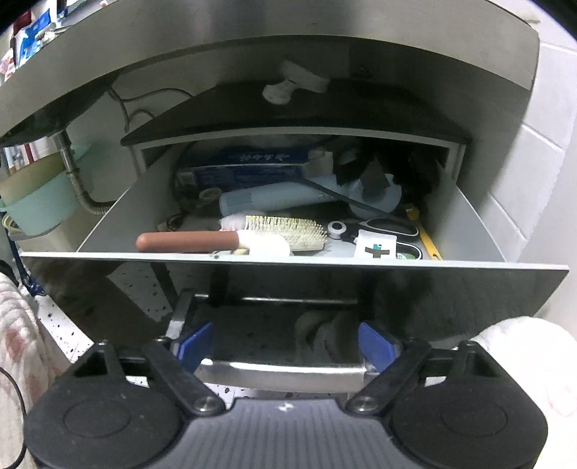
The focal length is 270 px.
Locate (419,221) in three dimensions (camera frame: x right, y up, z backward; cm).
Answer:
(19.3, 6.2, -35.8)

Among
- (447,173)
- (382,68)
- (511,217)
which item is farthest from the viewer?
(382,68)

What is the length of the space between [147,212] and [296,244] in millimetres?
213

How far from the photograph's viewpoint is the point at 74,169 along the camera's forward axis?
0.52 metres

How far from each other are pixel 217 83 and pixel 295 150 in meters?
0.39

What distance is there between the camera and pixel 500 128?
20.6 cm

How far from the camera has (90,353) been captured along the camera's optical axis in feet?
0.24

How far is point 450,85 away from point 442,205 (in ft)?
0.66

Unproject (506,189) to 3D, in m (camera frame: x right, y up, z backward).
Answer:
(0.240, 0.082, -0.216)

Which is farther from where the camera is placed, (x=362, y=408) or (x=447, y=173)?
(x=447, y=173)

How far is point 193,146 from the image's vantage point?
0.39m

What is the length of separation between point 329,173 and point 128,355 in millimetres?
349

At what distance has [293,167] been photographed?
35.7 centimetres

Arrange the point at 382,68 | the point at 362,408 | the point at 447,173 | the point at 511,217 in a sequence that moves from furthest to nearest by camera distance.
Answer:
the point at 382,68
the point at 447,173
the point at 511,217
the point at 362,408

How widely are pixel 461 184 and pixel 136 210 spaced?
17.58 inches

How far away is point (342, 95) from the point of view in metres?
0.38

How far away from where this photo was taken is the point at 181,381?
6.7 centimetres

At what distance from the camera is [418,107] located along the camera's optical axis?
1.130 ft

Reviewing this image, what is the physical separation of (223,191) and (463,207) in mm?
329

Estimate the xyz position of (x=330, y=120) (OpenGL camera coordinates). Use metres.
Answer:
(0.050, 0.169, -0.283)

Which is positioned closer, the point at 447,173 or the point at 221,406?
the point at 221,406

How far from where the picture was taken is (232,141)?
0.38 m

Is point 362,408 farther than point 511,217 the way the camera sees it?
No
